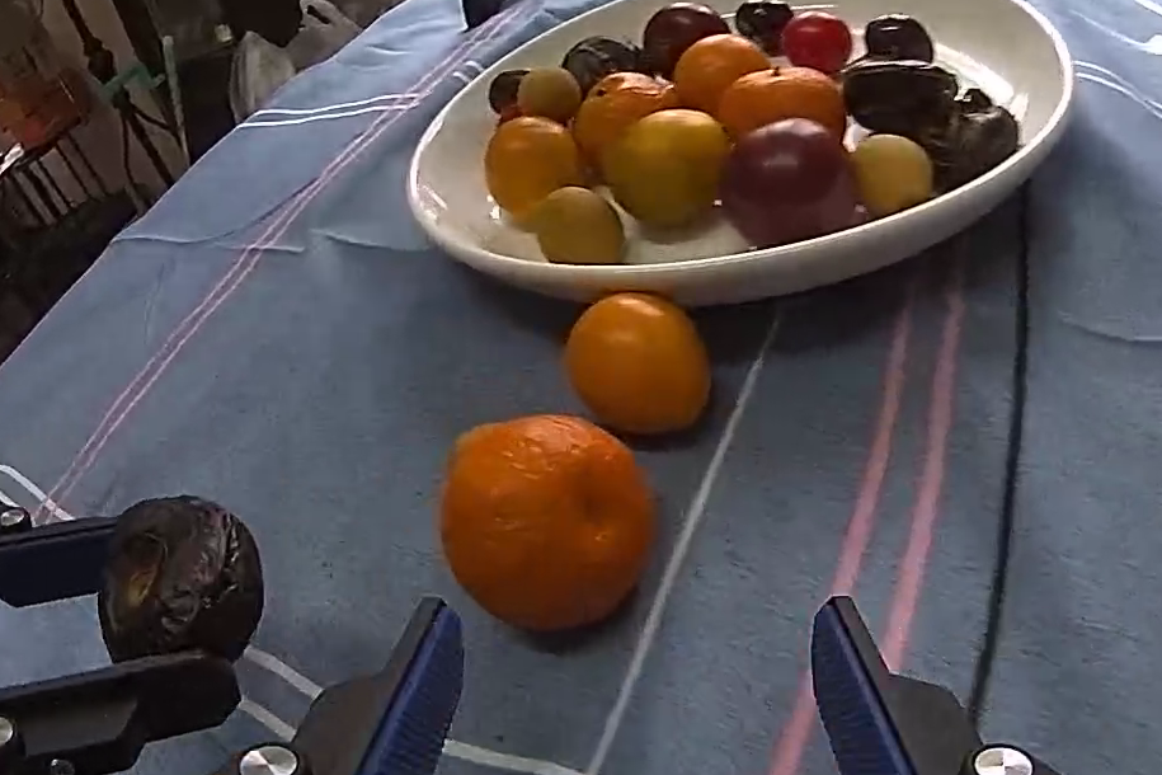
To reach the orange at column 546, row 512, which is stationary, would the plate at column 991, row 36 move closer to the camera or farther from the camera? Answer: closer
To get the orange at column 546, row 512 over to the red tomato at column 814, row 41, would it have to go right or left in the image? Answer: right
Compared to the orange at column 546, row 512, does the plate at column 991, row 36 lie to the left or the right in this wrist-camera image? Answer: right
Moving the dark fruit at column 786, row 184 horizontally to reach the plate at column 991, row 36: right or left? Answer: right
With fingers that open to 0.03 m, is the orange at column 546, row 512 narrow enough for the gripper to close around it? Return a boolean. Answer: false
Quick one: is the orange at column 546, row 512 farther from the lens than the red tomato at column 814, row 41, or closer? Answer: closer
